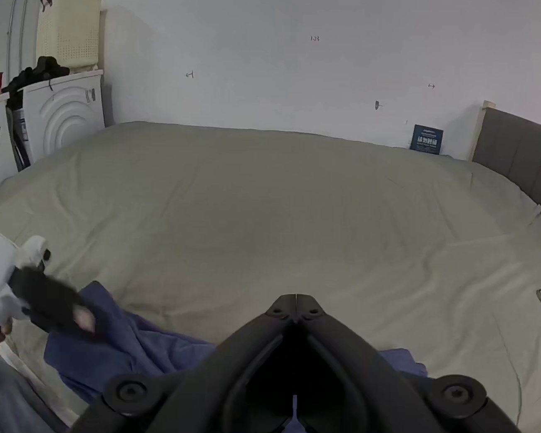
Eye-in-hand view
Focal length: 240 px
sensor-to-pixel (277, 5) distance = 80.2 centimetres.
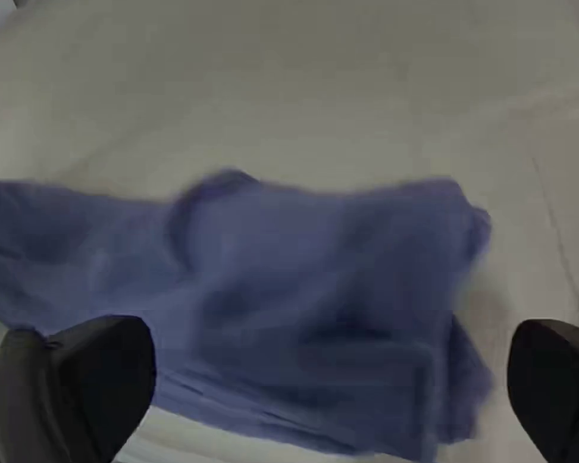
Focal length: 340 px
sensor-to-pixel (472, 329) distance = 18.1 centimetres.
